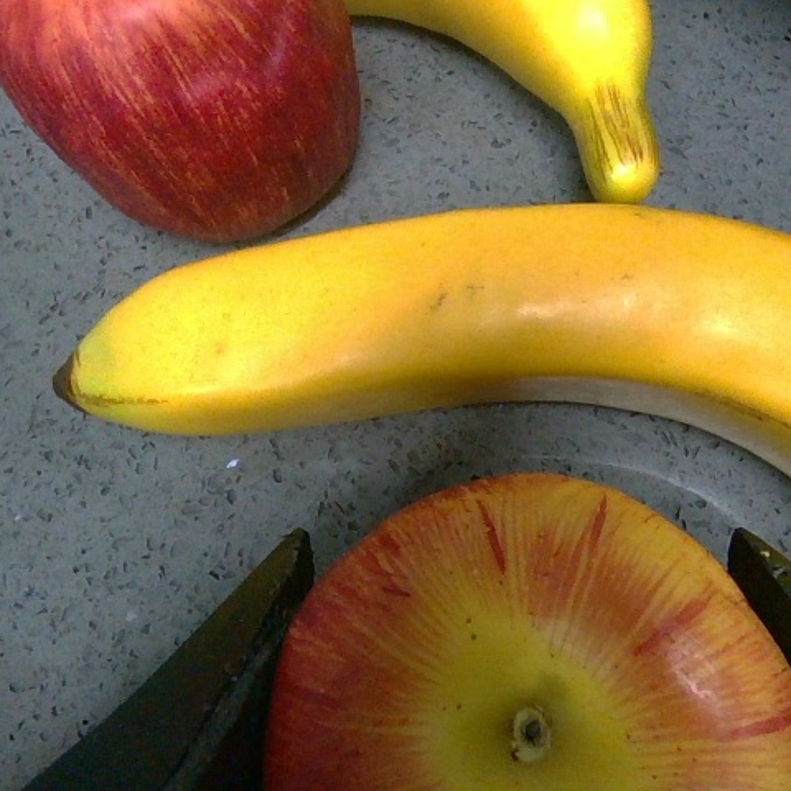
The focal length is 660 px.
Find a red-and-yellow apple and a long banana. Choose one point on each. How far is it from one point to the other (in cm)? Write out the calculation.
Red-and-yellow apple: pixel (541, 645), depth ≈ 6.8 cm
Long banana: pixel (580, 322), depth ≈ 11.1 cm
Gap across the image ≈ 4.1 cm
Depth gap = 11.1 - 6.8 = 4.3 cm
Distance = √(gap across the image² + depth gap²) = √(4.1² + 4.3²) = 5.9 cm
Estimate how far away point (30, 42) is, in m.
0.10
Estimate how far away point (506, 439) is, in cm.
13.9
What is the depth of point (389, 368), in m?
0.12
